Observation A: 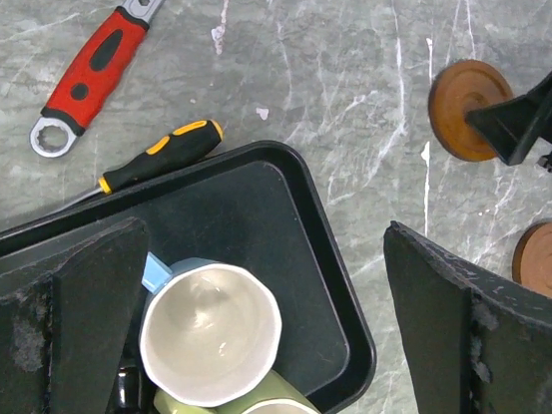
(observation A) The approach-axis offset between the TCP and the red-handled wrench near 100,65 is 7.9 inches.
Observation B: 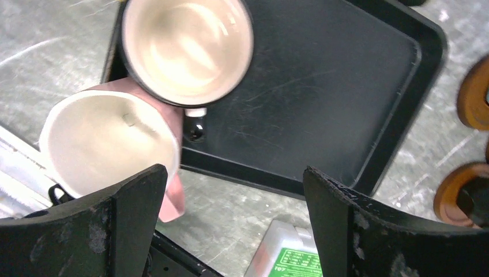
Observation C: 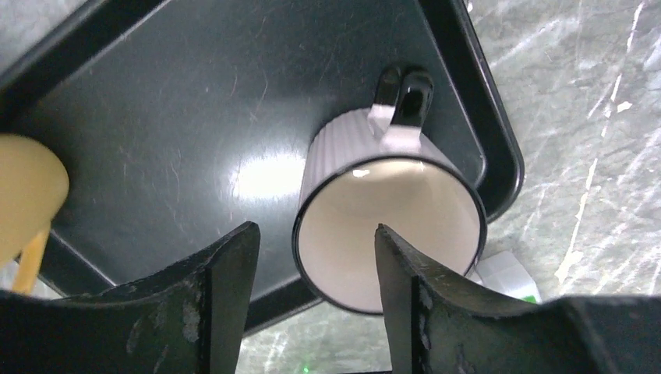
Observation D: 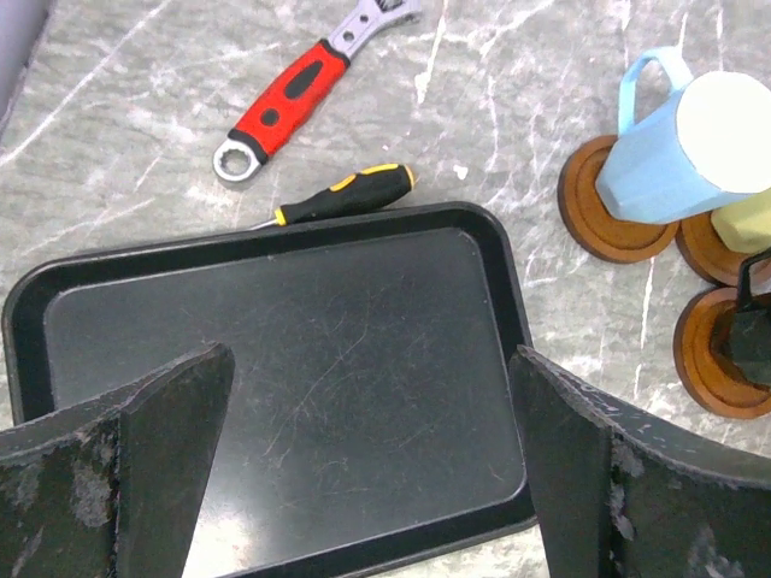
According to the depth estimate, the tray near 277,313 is 14.7 inches from the camera.
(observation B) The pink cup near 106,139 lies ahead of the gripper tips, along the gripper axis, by 1.2 inches.
